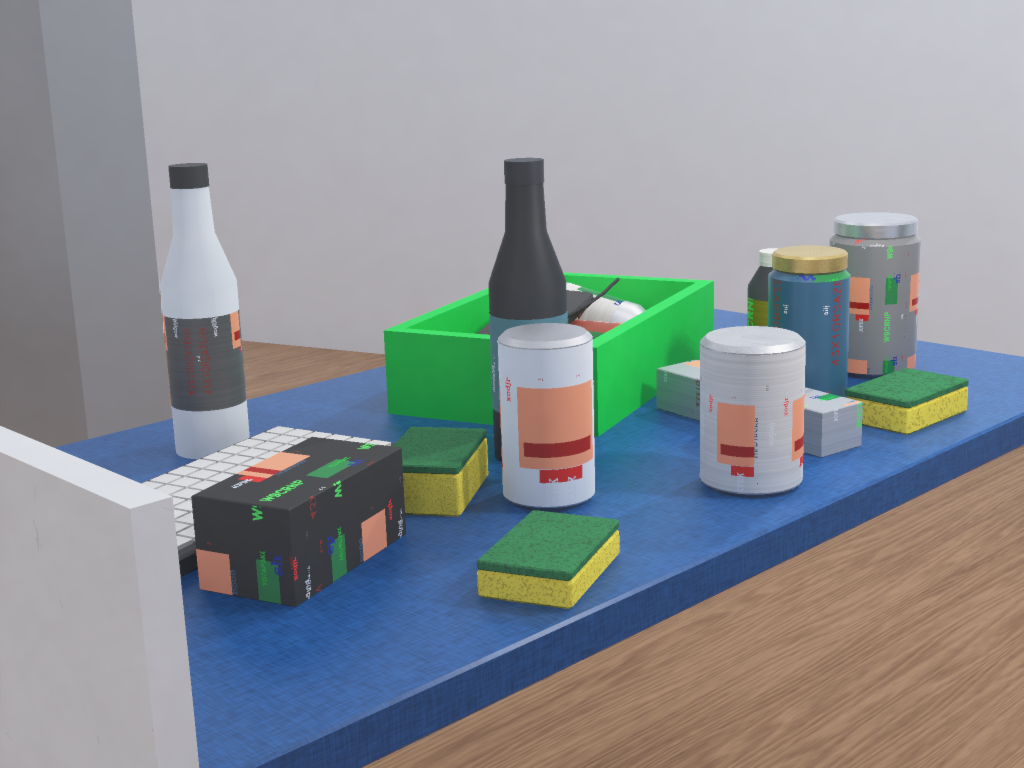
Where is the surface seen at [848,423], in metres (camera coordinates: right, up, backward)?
(0.261, -0.031, -1.088)

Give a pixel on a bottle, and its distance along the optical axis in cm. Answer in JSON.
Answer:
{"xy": [201, 324], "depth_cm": 109.6}

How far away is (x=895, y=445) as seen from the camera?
43.40 inches

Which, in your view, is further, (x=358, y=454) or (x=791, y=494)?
(x=791, y=494)

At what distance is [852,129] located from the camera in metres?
3.485

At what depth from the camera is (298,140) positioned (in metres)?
4.262

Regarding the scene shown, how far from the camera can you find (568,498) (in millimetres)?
977

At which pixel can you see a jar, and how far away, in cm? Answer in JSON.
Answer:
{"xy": [814, 309], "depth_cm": 114.3}

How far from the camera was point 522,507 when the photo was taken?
986 mm

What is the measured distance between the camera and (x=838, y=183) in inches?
139.10

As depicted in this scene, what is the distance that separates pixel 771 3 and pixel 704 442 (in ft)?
8.964

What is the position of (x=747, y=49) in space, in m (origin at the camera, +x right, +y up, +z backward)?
(0.597, 0.847, -3.558)

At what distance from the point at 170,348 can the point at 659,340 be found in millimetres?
431

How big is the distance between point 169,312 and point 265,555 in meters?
0.332

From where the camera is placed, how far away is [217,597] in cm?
85.3

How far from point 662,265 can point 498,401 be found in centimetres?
277.9

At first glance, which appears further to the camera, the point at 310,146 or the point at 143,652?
the point at 310,146

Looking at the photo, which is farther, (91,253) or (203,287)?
(91,253)

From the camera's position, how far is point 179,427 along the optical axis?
1.126 meters
